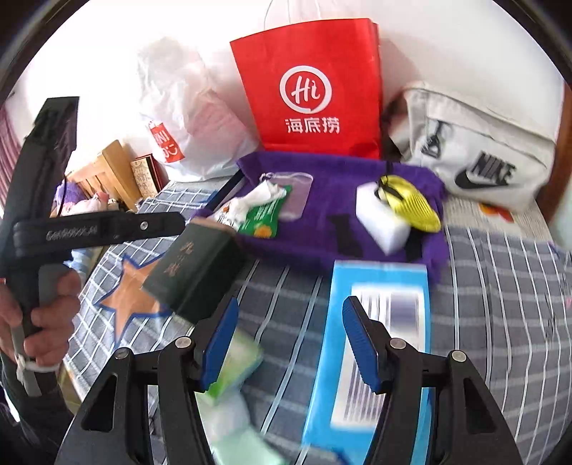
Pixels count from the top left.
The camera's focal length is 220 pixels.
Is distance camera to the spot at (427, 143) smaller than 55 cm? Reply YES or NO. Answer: YES
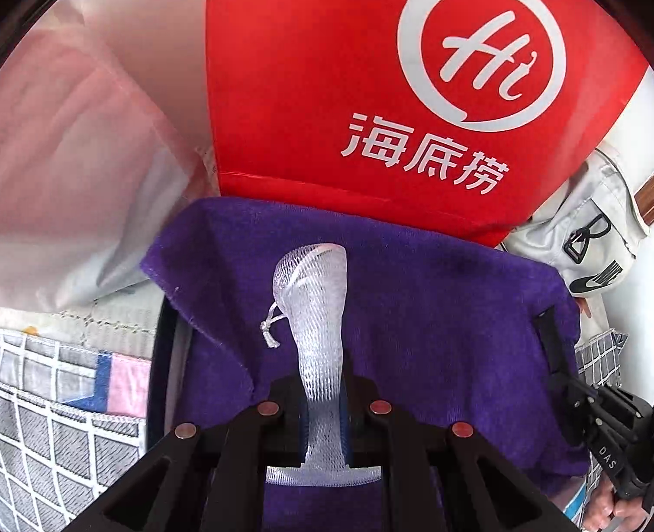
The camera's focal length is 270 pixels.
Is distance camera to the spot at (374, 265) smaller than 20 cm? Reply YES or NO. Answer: YES
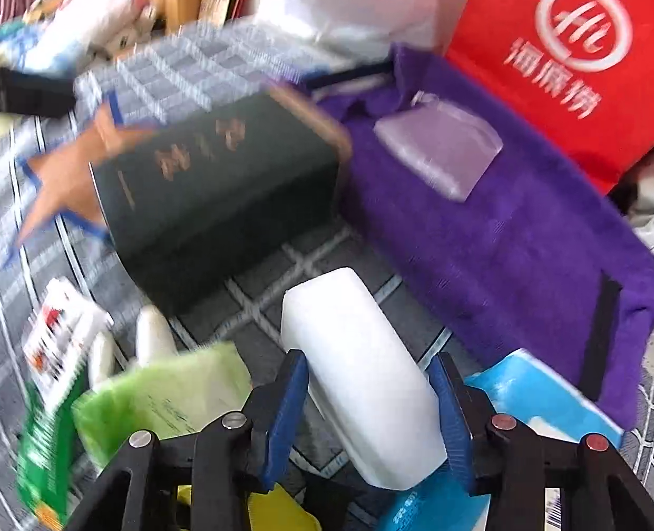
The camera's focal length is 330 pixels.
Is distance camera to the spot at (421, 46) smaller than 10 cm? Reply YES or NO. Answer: NO
